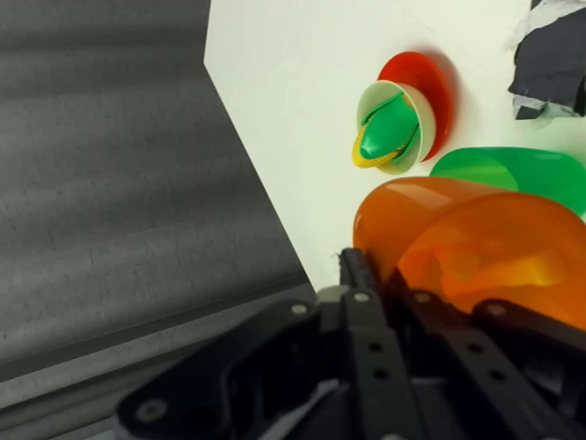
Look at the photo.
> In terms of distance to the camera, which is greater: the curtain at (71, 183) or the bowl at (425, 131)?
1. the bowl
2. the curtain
2
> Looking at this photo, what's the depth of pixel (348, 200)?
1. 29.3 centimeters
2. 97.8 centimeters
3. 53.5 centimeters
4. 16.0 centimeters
3
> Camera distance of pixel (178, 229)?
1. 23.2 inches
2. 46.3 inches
2
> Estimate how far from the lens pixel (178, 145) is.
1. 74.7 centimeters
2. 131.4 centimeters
2
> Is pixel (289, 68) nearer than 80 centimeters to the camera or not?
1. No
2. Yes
2
